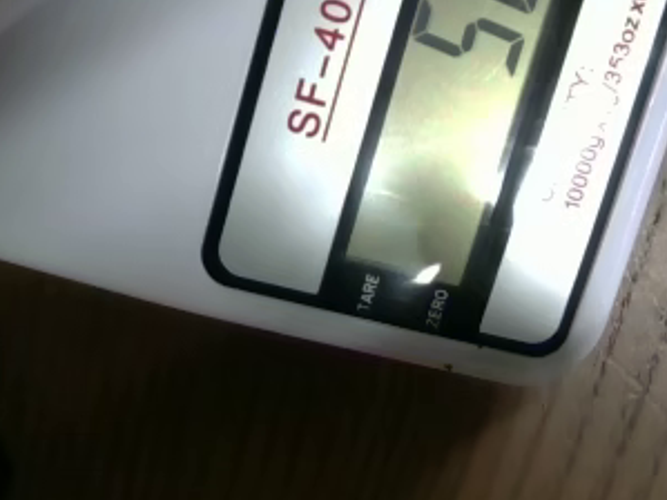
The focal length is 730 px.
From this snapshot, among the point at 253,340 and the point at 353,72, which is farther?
the point at 253,340

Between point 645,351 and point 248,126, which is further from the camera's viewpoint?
point 645,351

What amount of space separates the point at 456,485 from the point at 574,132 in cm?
6.7

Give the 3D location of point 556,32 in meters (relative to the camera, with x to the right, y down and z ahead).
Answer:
(0.032, -0.031, 0.100)

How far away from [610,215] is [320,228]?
0.043 m

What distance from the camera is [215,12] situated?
0.094 m

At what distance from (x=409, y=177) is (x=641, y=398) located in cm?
6.3

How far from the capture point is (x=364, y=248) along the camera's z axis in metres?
0.103

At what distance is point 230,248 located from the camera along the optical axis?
10.1cm

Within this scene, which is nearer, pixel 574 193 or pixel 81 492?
pixel 574 193

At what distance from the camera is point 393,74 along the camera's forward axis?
0.098m

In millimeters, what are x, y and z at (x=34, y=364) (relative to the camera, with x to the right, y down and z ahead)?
(-52, 20, 128)

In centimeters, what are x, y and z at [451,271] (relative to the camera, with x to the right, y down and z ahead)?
(1.7, 0.3, 10.6)

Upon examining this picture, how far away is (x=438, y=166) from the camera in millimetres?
102

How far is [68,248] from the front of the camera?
0.330ft

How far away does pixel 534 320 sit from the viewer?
0.109m

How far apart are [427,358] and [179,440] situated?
50 mm

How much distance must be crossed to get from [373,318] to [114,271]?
37mm

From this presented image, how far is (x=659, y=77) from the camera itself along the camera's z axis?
0.103m

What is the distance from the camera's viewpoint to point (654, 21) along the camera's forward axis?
10.1 cm
